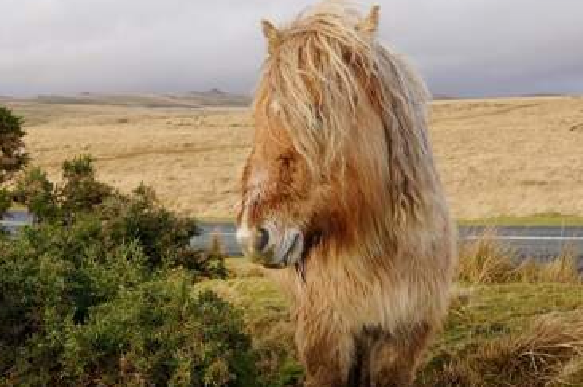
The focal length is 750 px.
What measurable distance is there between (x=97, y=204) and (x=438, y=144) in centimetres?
3578

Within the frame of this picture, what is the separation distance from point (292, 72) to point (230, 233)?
14069 mm

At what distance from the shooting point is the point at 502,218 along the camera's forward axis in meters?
20.8

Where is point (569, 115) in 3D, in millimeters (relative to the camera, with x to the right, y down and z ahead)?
(18593, -5248, 52875)

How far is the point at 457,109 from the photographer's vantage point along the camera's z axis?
224ft

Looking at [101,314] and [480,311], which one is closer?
[101,314]

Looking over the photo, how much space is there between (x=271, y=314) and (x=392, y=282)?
330cm

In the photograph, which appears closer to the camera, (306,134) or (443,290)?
(306,134)

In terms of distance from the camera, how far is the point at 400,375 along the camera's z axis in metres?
4.43

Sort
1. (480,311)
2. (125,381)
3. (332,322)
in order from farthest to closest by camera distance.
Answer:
1. (480,311)
2. (332,322)
3. (125,381)

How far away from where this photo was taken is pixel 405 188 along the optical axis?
389cm

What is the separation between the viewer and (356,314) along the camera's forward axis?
158 inches

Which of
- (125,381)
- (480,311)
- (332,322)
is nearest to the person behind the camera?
(125,381)

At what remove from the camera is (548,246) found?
1474cm

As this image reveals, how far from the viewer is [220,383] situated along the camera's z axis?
10.5 ft

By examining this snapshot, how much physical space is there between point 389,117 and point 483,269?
240 inches

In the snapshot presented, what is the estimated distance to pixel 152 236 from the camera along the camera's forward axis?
5.96 meters

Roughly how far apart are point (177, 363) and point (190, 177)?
2851 cm

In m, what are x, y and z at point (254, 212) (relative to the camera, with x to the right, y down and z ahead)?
(-0.16, 0.08, 3.18)

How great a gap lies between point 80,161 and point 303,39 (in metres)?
3.59

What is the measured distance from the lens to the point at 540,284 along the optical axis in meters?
8.79

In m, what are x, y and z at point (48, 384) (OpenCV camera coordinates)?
(-1.13, 0.89, 3.39)
